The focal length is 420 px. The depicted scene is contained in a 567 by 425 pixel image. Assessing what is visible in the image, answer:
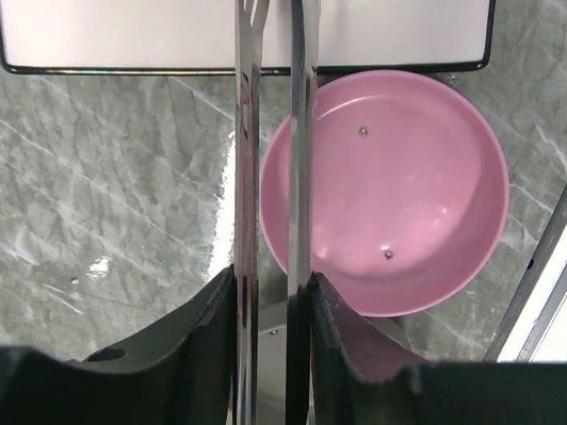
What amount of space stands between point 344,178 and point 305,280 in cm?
9.2

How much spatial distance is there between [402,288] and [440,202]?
0.153 ft

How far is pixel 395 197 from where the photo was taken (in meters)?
0.211

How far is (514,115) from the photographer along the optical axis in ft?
0.663

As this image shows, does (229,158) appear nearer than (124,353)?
No

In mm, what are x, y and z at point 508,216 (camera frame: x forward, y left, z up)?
(218, -120, -2)

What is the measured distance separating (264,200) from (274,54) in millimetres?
66

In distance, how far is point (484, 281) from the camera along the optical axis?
23.0 centimetres

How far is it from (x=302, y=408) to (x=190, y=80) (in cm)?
16.2

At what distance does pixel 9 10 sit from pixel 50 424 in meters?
0.210

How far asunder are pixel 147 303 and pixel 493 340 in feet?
0.690

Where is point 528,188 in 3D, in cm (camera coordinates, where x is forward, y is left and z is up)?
(21.2, -12.6, 1.3)

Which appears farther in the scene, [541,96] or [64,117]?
[64,117]

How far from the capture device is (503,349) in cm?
24.2

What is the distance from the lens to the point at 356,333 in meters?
0.088

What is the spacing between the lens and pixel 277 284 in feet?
0.798

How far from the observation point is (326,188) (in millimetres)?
212

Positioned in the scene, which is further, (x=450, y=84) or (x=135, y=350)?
(x=450, y=84)

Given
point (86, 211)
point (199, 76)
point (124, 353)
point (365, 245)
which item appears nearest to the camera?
point (124, 353)

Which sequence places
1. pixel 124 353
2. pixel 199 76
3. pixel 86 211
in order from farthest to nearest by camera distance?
1. pixel 86 211
2. pixel 199 76
3. pixel 124 353

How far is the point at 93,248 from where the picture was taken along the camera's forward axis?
0.813ft

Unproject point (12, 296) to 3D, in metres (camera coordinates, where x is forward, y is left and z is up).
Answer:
(0.265, 0.173, -0.054)

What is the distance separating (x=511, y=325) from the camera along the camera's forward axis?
0.237m
